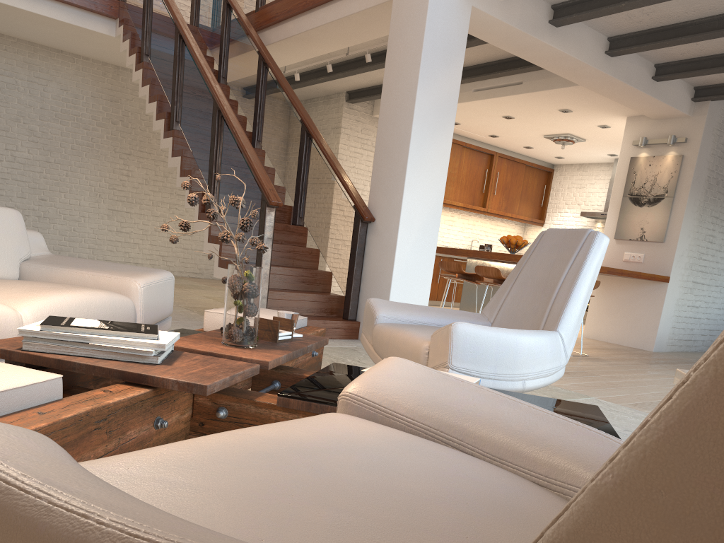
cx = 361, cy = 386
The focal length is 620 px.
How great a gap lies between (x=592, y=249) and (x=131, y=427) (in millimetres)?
2255

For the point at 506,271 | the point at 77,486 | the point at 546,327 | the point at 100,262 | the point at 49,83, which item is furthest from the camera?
the point at 49,83

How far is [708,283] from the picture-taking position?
804cm

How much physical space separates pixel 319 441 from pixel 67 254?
29.8 feet

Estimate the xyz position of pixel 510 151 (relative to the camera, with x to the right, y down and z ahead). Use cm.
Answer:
(263, -417, 1096)

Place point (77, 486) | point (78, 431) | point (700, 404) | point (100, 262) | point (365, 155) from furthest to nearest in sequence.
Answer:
point (365, 155)
point (100, 262)
point (78, 431)
point (77, 486)
point (700, 404)

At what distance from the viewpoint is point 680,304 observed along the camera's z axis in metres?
7.72

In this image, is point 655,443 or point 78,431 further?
point 78,431

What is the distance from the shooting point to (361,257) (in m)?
5.29

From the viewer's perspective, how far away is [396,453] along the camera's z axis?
1049 millimetres

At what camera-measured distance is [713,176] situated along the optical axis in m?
7.43

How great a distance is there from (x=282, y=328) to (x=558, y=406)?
1079 millimetres

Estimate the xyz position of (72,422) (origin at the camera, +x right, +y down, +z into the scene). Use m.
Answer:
(-0.60, 0.08, 1.29)

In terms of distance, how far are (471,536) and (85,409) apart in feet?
3.05

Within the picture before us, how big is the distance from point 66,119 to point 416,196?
6.05m

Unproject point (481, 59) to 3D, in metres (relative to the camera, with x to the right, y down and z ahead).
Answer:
(1.36, -3.72, 7.02)

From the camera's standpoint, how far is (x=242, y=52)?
268 inches

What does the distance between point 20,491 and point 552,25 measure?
621cm

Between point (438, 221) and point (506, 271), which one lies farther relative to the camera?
point (506, 271)

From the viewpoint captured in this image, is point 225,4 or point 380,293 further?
point 225,4

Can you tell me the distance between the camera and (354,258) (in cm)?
527

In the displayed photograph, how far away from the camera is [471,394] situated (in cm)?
123

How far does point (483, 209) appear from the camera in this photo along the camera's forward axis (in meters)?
10.9
